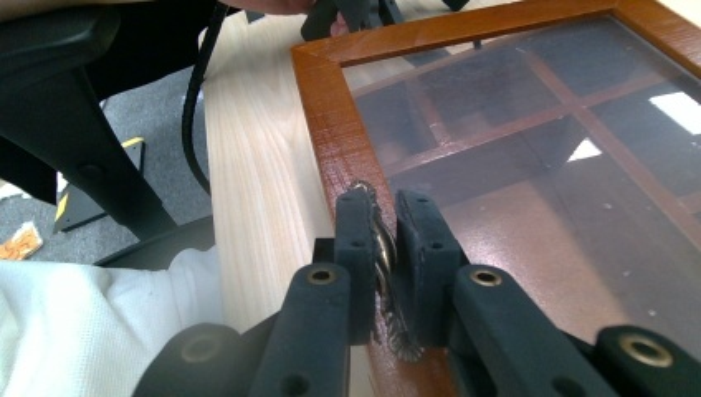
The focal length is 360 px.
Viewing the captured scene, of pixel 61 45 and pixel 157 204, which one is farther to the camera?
pixel 157 204

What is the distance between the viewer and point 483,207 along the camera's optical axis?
17.0 cm

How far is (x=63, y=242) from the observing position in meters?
1.276

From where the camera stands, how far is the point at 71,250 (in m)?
1.243

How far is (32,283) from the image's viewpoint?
0.301 metres

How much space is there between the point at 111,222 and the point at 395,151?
139.5 centimetres

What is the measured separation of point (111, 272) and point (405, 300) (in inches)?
14.83

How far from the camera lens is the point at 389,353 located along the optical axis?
3.64 inches

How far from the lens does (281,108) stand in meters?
0.311

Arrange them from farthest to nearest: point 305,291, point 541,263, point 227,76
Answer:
1. point 227,76
2. point 541,263
3. point 305,291

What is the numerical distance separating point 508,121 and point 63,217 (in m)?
1.602

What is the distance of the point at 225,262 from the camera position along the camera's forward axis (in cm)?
23.9

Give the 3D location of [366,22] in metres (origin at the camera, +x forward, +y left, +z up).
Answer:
(0.250, -0.011, 0.123)

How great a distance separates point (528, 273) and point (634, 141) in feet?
0.319

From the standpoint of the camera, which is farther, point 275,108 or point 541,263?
point 275,108

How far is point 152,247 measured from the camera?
1.469 feet

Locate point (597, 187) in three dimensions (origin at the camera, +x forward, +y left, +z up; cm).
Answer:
(16.9, -11.8, 0.5)
